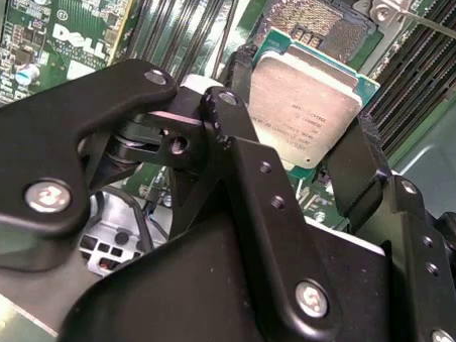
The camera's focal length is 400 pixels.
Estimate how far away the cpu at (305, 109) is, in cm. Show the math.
True span ≈ 4.2 cm
Edges: (251, 75), (343, 133)
Span in pixels = √((343 − 251)² + (133 − 75)²) = 109 px
Distance = focal length × true span ÷ span in pixels = 400 × 4.2 ÷ 109 = 15.4 cm
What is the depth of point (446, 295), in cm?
8.2
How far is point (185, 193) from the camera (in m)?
0.109
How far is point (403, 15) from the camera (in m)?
0.188
